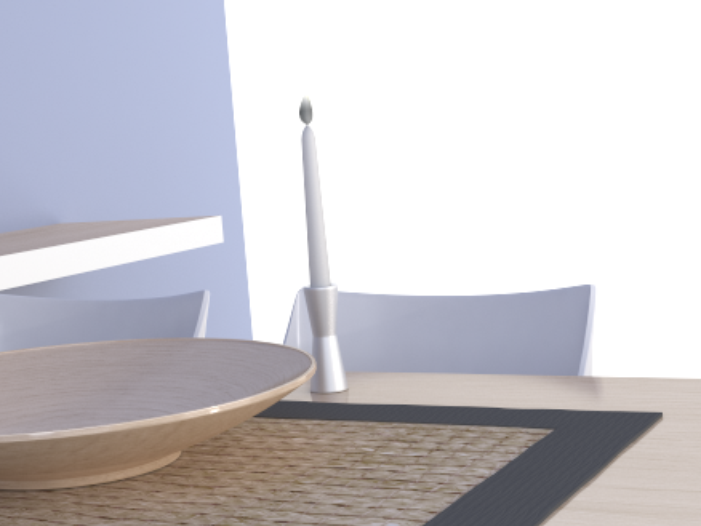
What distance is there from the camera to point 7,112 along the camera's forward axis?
325 centimetres

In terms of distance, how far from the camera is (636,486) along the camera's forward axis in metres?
1.19

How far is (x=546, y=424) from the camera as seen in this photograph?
4.65 feet

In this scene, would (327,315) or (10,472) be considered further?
(327,315)

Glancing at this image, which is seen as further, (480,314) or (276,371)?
(480,314)

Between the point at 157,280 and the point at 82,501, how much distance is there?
259 centimetres

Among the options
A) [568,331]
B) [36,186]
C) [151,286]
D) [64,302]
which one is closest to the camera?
[568,331]

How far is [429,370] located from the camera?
2.05 meters

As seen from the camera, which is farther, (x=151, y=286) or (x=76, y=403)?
(x=151, y=286)

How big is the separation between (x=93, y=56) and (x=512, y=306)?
1887 mm

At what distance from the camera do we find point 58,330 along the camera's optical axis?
233 cm

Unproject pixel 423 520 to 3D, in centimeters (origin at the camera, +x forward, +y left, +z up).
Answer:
(112, -5, -20)

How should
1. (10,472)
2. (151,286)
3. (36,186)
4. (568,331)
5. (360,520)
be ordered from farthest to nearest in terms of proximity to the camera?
(151,286)
(36,186)
(568,331)
(10,472)
(360,520)

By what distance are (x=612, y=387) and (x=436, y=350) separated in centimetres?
48

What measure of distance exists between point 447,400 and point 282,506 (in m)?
0.43

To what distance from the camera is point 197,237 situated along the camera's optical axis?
10.3ft

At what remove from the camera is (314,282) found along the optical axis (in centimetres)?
166

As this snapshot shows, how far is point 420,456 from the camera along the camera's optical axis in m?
1.32

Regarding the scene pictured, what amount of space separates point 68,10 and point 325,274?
2.03 metres

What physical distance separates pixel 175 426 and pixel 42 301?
1220 millimetres

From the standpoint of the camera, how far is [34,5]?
11.0 ft

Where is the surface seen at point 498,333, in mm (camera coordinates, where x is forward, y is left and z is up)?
(2002, -201, -96)

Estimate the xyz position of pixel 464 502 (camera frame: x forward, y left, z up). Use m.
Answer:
(1.16, -0.09, -0.19)
